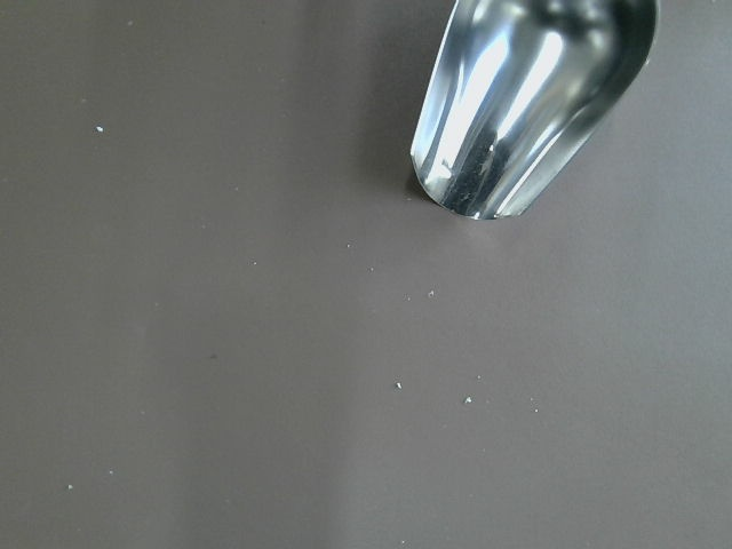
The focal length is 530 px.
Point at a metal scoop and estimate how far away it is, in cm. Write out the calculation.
Position in the image: (530, 73)
Edges: (435, 69), (600, 120)
Span in the image = √((600 − 435)² + (120 − 69)²) = 173 px
Physical span ≈ 8.8 cm
Depth = focal length × physical span / span in the image = 530 × 8.8 / 173 = 27.0 cm
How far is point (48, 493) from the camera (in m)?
0.305
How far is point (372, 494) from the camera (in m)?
0.300
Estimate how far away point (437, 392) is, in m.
0.299
